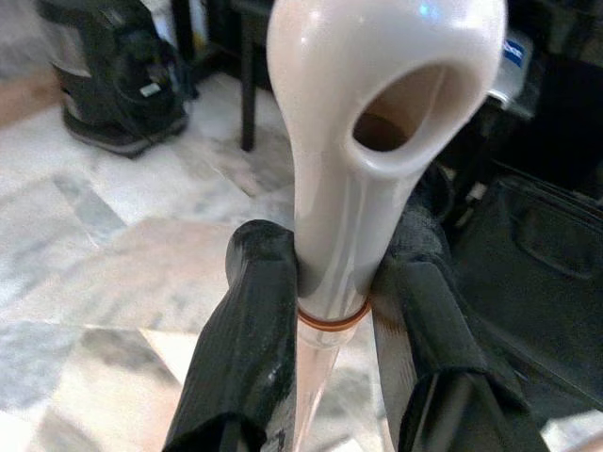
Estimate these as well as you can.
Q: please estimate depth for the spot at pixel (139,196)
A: 106 cm
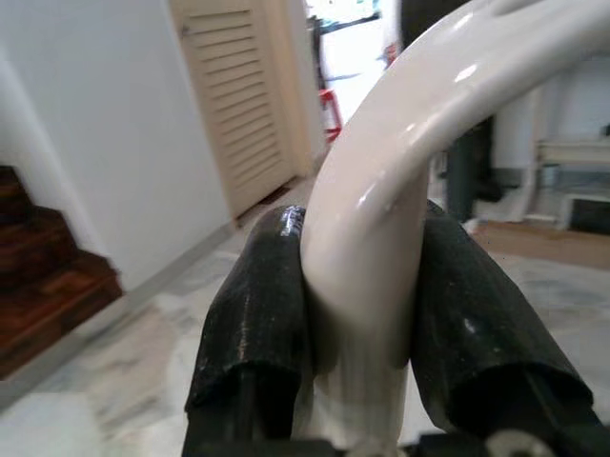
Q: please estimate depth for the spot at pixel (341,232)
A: 6 cm
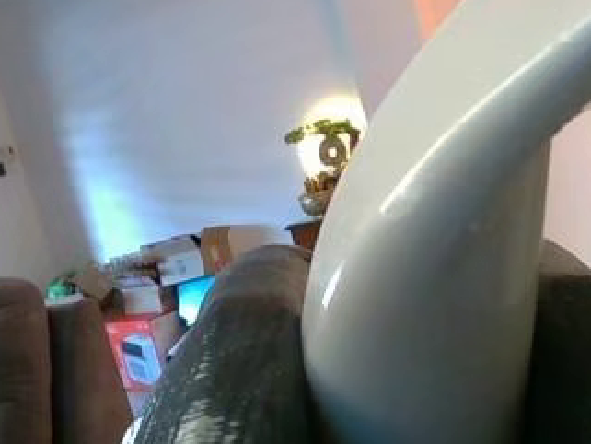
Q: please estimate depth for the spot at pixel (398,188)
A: 6 cm
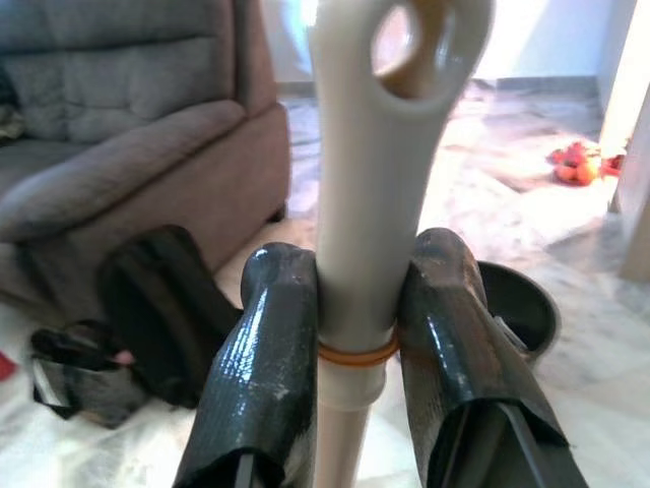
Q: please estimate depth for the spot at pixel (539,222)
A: 142 cm
